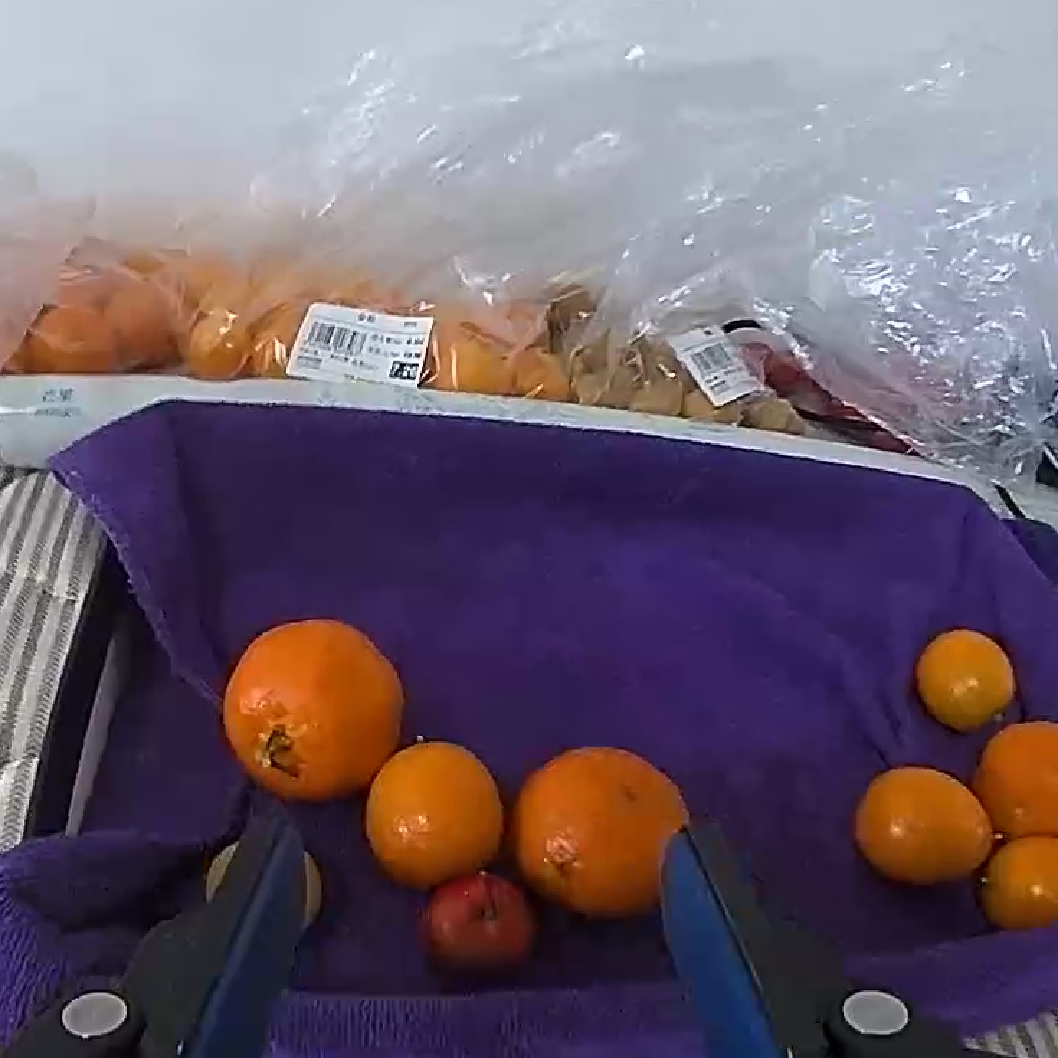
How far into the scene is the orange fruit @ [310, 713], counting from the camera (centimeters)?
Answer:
19.2
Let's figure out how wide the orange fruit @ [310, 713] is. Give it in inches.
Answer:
1.6
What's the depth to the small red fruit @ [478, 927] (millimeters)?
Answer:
177
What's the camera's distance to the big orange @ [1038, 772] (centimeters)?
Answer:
21.5
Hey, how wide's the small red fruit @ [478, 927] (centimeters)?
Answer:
2.4
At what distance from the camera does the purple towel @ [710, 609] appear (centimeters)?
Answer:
29.1
